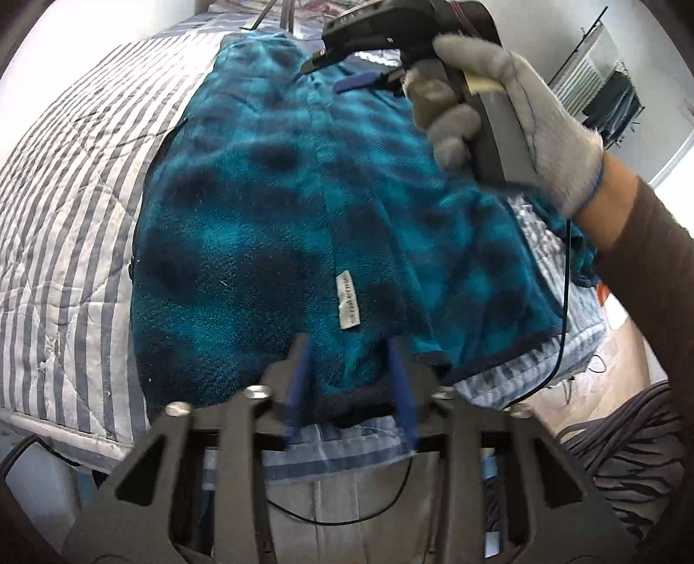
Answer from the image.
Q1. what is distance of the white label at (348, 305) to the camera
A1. About 0.151 m.

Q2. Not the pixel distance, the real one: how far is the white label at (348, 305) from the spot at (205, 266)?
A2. About 0.083 m.

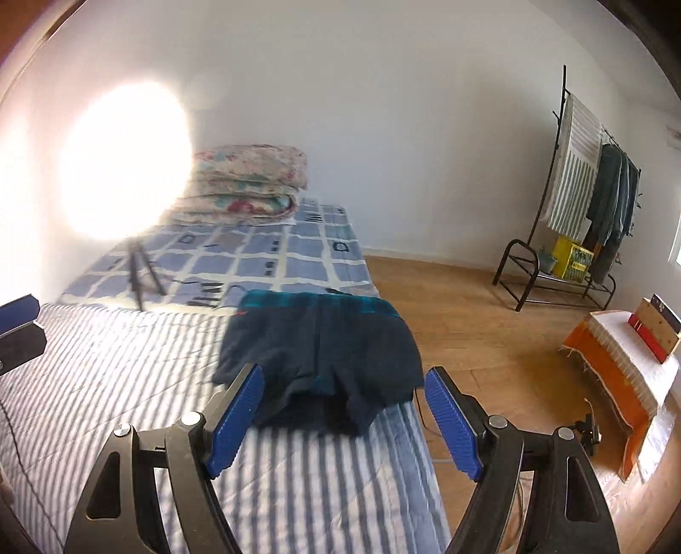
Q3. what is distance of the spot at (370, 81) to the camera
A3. About 1.059 m.

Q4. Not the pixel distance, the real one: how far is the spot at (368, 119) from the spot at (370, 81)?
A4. About 0.234 m.

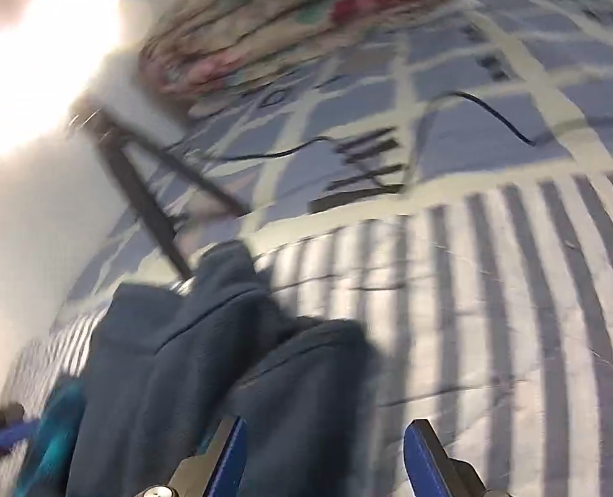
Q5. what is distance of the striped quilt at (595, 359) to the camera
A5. About 0.112 m.

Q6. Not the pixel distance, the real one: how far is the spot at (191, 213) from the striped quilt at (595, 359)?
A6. About 0.433 m.

